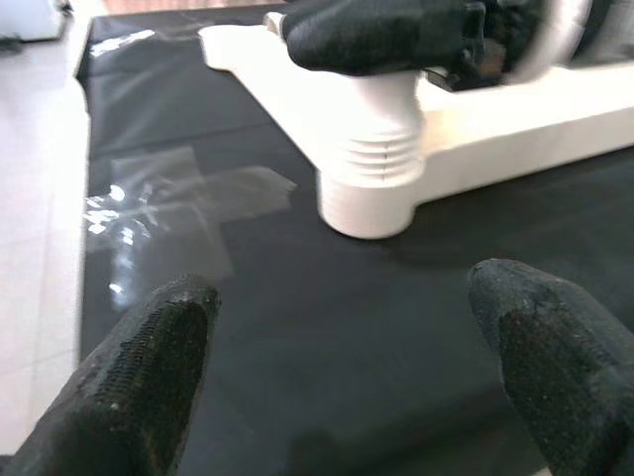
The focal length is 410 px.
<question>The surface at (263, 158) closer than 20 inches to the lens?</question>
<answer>Yes.</answer>
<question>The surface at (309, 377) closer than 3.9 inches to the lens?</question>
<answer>No.</answer>
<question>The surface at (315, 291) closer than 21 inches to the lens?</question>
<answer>Yes.</answer>
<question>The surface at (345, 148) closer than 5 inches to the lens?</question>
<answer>No.</answer>
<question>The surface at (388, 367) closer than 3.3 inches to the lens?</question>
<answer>No.</answer>
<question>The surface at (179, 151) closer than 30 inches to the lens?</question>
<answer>Yes.</answer>
